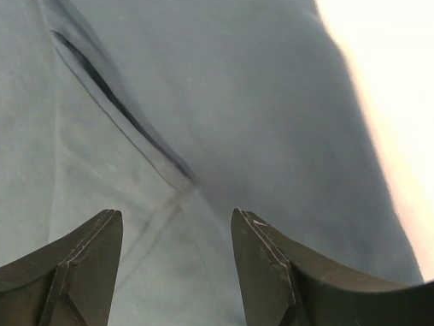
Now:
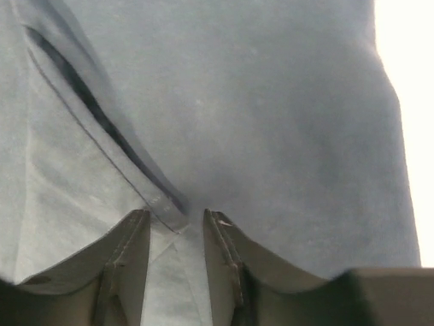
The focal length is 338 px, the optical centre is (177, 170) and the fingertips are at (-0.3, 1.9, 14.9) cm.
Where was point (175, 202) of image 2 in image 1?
[178, 166]
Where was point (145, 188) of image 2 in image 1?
[151, 154]
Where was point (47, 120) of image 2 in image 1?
[70, 101]
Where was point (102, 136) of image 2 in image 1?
[114, 111]
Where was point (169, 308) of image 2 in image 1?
[180, 270]
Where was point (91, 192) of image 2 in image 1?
[107, 162]
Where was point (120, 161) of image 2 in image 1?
[130, 131]
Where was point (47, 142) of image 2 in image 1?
[71, 123]
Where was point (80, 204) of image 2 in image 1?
[99, 173]
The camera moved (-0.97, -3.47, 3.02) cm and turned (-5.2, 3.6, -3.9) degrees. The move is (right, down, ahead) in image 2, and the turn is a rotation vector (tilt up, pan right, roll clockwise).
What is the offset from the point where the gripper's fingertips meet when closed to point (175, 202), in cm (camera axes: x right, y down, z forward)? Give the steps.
Same point in image 1: (178, 166)
Lens distortion: small
Corrected for the turn = (178, 166) rotated by (5.2, -3.6, 3.9) degrees = (158, 135)
Shift in y = 135 − 202 = -67 px
Pixels from centre = 135 − 170 = -35 px
Depth = (focal length × move down − pixels from centre × move ahead) ÷ shift = (338 × (-3.47) − (-35) × 3.02) ÷ (-67) = (-1172.86 − (-105.7)) ÷ (-67) = -1067.16 ÷ (-67) = 15.9 cm
Right of the camera = (x − centre x) × depth ÷ focal length = (175 − 177) × 15.9 ÷ 338 = -0.1 cm
Down from the camera = (y − centre y) × depth ÷ focal length = (202 − 170) × 15.9 ÷ 338 = 1.5 cm
From the fingertips = (right, down, depth) − fingertips = (-0.1, 1.5, 15.9) − (-0.3, 1.9, 14.9) = (0.2, -0.4, 1.0) cm
Between the fingers? maybe
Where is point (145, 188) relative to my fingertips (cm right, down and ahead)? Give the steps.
Same point in image 1: (151, 154)
Lens distortion: small
Corrected for the turn = (151, 154) rotated by (5.2, -3.6, 3.9) degrees = (131, 120)
Shift in y = 120 − 188 = -68 px
Pixels from centre = 120 − 170 = -50 px
Depth = (focal length × move down − pixels from centre × move ahead) ÷ shift = (338 × (-3.47) − (-50) × 3.02) ÷ (-68) = (-1172.86 − (-151)) ÷ (-68) = -1021.86 ÷ (-68) = 15.0 cm
Right of the camera = (x − centre x) × depth ÷ focal length = (145 − 177) × 15.0 ÷ 338 = -1.4 cm
Down from the camera = (y − centre y) × depth ÷ focal length = (188 − 170) × 15.0 ÷ 338 = 0.8 cm
From the fingertips = (right, down, depth) − fingertips = (-1.4, 0.8, 15.0) − (-0.3, 1.9, 14.9) = (-1.1, -1.1, 0.1) cm
Between the fingers? maybe
